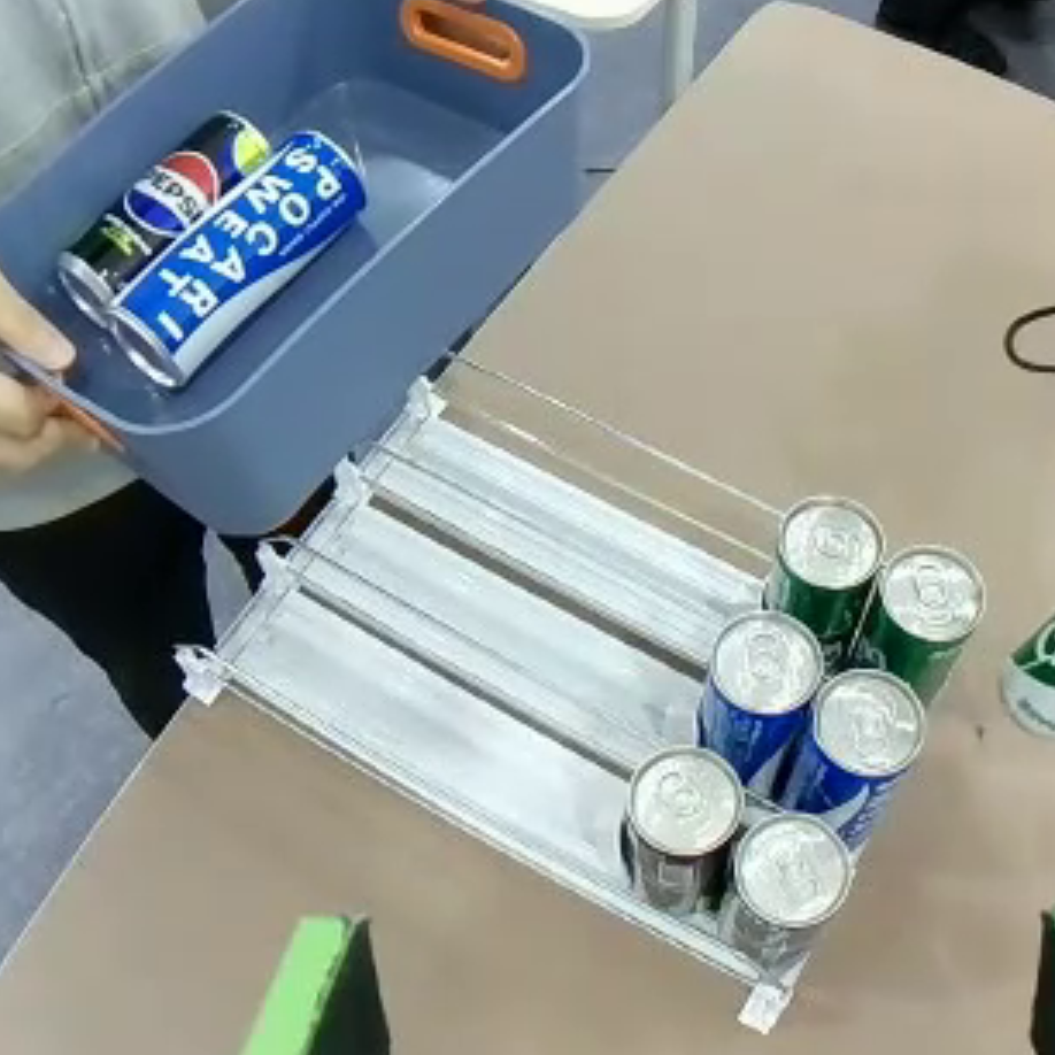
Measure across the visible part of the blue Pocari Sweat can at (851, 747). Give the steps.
True span ≈ 4.8 cm
Opposite edges: (810, 722), (901, 778)
Span in the image = √((901 − 810)² + (778 − 722)²) = 107 px
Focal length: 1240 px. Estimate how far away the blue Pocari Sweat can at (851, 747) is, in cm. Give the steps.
Distance = focal length × true span ÷ span in the image = 1240 × 4.8 ÷ 107 = 55.6 cm
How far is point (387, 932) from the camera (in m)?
0.621
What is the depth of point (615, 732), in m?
0.681
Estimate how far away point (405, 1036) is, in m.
0.596
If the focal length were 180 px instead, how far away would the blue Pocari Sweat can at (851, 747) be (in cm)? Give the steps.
Distance = focal length × true span ÷ span in the image = 180 × 4.8 ÷ 107 = 8.1 cm
